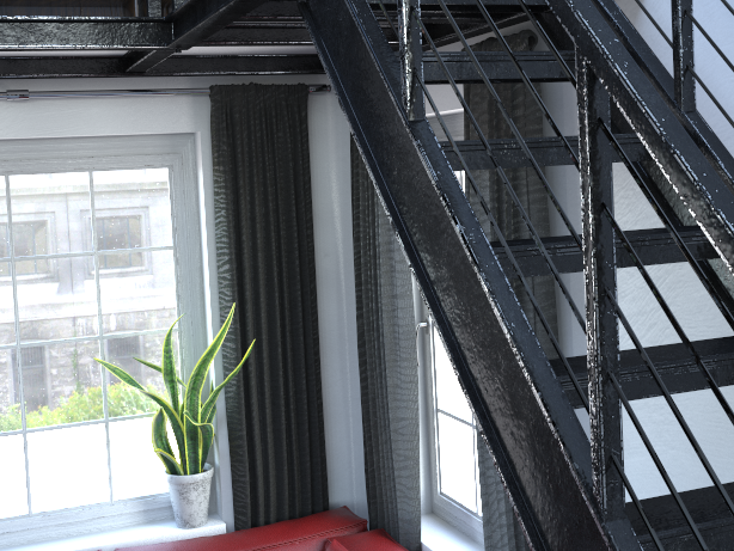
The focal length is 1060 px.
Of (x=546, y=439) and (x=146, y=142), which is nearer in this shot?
(x=546, y=439)

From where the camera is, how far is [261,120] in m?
4.24

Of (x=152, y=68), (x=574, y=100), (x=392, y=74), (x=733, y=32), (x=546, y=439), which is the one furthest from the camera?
(x=152, y=68)

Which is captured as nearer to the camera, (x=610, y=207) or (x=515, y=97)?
(x=610, y=207)

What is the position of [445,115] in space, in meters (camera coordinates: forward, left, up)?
(3.93, -0.29, 0.60)

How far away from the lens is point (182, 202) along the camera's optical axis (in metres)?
4.38

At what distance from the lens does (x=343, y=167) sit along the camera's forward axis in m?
4.50

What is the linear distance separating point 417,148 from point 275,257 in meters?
2.59

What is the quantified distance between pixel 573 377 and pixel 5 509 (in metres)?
3.43

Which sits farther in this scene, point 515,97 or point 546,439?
point 515,97

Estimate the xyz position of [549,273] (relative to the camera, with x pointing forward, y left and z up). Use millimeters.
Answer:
(1719, -296, 4)

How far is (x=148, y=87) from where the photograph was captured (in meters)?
4.18

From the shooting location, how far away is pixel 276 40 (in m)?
3.40

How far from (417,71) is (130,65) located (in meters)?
2.56

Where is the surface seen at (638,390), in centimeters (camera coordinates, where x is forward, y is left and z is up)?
(158, -40, -17)

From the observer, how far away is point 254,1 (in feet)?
8.10

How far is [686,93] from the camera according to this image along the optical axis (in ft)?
6.48

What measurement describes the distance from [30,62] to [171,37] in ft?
3.10

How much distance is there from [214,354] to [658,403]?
1.95m

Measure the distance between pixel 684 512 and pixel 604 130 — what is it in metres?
0.45

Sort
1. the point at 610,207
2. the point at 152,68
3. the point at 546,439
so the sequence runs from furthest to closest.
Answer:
the point at 152,68
the point at 546,439
the point at 610,207

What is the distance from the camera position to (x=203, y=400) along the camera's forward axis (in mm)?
4488

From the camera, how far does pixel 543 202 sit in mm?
2958
